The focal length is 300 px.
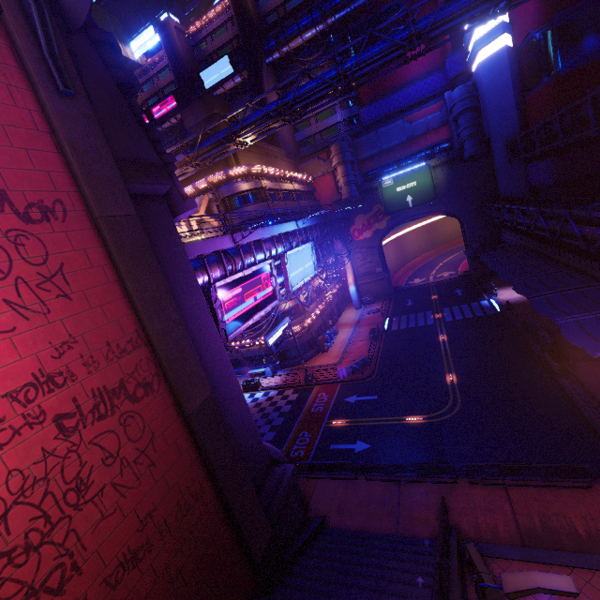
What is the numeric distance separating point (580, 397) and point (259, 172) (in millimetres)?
33104

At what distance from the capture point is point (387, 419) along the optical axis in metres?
22.2

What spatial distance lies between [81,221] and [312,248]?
21868 mm

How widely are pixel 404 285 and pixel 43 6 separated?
54.7m

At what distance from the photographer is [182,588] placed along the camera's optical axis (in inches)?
325

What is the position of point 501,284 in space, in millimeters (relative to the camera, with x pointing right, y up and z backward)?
(26833, 2064, -40031)

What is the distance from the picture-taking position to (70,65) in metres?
8.22

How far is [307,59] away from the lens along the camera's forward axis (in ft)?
165

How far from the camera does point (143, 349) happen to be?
28.7 feet

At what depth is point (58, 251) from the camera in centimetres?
726

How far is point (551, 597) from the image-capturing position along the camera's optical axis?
10.4 m

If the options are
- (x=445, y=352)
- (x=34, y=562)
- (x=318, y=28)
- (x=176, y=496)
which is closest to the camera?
(x=34, y=562)

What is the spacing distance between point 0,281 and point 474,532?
18709 mm

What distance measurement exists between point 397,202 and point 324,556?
44.0 meters

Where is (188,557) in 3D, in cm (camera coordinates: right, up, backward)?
(-319, -739, -862)

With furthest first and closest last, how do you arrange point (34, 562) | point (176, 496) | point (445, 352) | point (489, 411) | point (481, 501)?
1. point (445, 352)
2. point (489, 411)
3. point (481, 501)
4. point (176, 496)
5. point (34, 562)

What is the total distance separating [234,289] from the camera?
1631cm

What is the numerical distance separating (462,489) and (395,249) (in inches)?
2126

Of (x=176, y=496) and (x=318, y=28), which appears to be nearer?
(x=176, y=496)

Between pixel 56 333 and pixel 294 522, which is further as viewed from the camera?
pixel 294 522

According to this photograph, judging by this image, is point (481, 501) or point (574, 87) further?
point (574, 87)

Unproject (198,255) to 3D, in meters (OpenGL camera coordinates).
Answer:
(-5.08, 2.23, -14.99)

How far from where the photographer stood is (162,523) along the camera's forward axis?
8141mm
